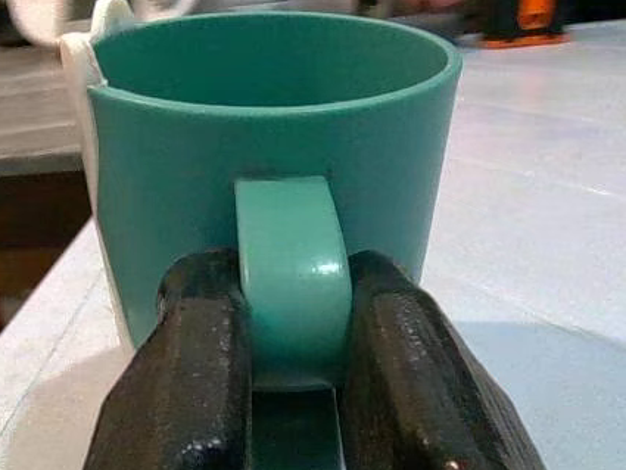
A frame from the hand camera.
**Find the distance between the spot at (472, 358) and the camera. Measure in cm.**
approx. 7.0 centimetres

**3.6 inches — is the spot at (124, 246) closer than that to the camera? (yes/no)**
no

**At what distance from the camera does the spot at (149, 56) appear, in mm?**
approx. 150 millimetres

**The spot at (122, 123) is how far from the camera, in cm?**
approx. 9.5 centimetres

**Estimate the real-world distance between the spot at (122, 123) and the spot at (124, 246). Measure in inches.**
approx. 1.2 inches

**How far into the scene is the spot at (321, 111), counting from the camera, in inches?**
approx. 3.5 inches

